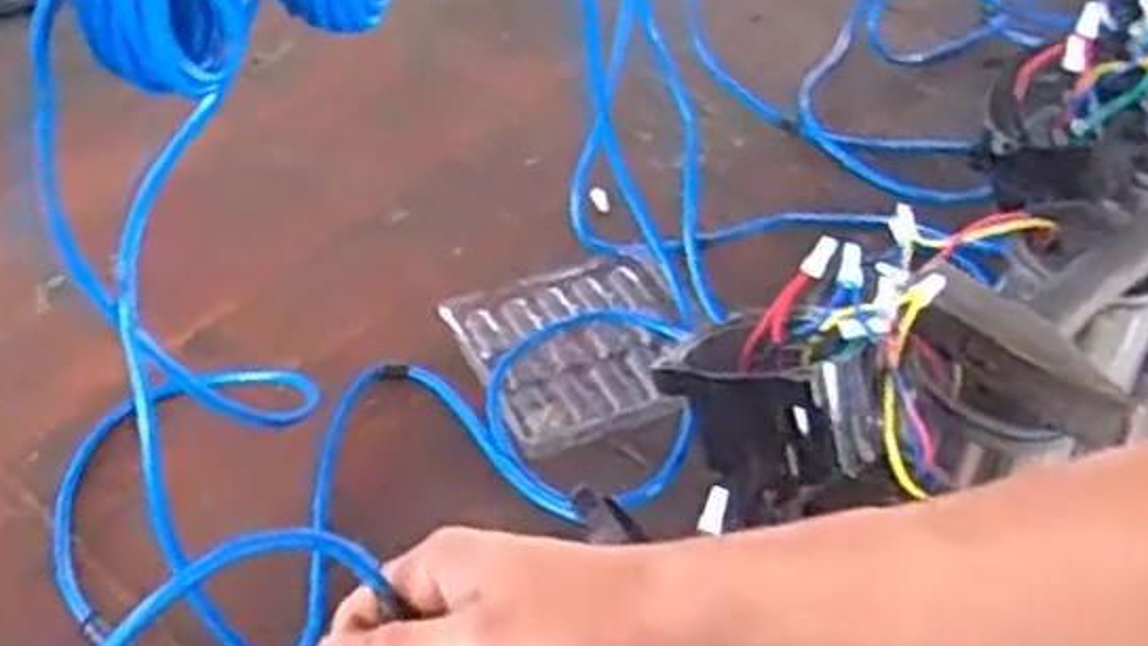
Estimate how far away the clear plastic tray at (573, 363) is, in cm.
87.6
